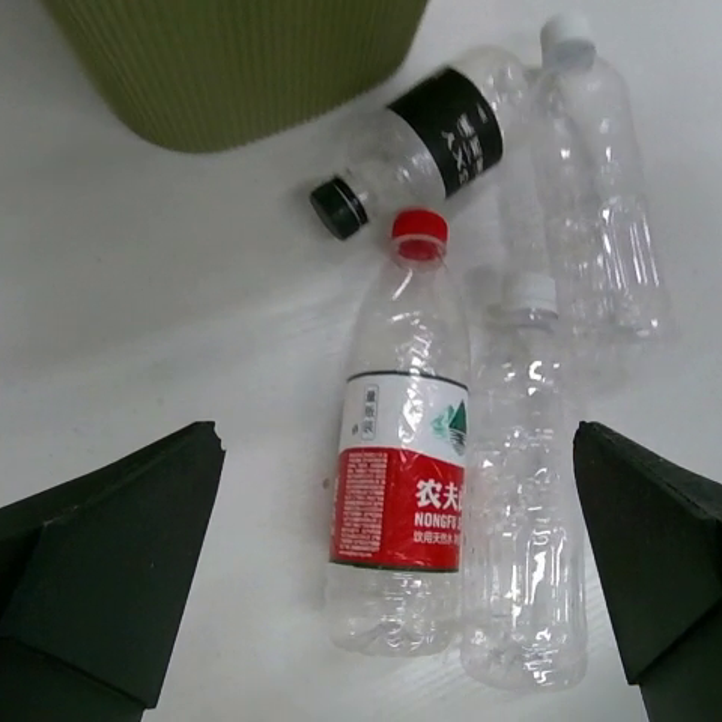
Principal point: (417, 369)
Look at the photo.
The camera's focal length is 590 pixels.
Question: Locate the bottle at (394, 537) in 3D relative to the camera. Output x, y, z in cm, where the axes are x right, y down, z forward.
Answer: [-1.0, 7.4, 26.0]

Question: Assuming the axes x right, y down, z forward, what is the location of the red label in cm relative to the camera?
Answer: [-0.8, 5.7, 26.5]

